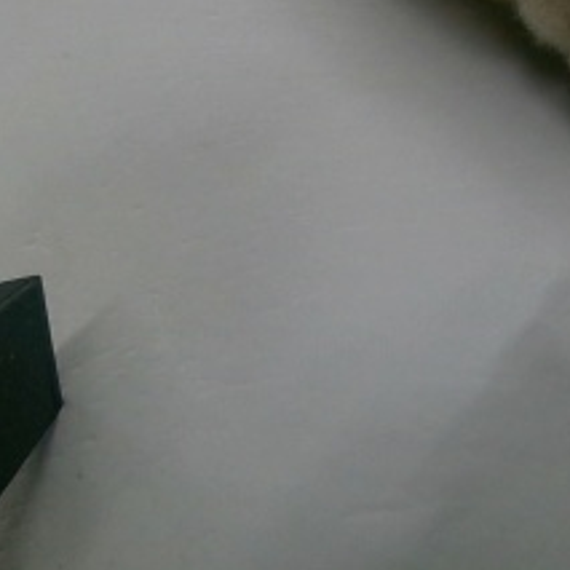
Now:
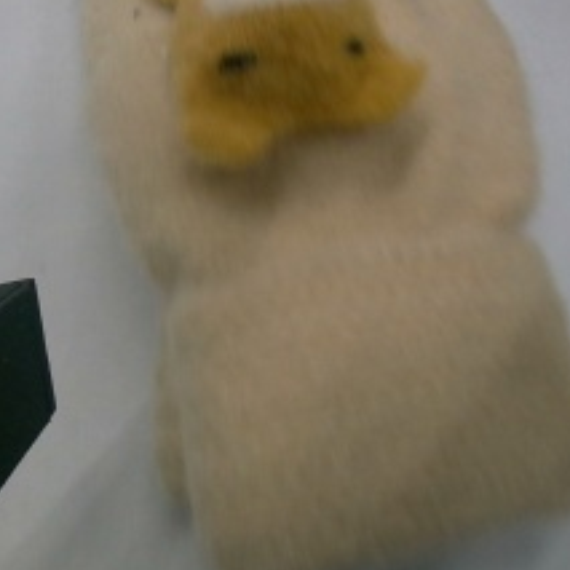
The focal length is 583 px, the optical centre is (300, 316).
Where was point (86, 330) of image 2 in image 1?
[110, 110]
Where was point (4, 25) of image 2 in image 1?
out of view
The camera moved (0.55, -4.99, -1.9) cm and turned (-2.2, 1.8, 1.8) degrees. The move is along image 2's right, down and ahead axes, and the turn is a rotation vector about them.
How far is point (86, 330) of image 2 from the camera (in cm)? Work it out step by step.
Match in image 1: (110, 110)
Lens distortion: small
Corrected for the turn = (110, 110) rotated by (2.2, -1.8, -1.8) degrees = (80, 89)
Parallax in y = 89 - 330 = -241 px
Pixels from centre = 89 - 316 = -227 px
Depth = (focal length × move down - pixels from centre × move ahead) / parallax = (583 × (-4.99) - (-227) × (-1.9)) / (-241) = (-2909.17 - 431.3) / (-241) = -3340.47 / (-241) = 13.9 cm
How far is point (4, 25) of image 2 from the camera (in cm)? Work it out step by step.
Match in image 1: out of view, so can't triangulate
Depth by eye ≈ 17.0 cm
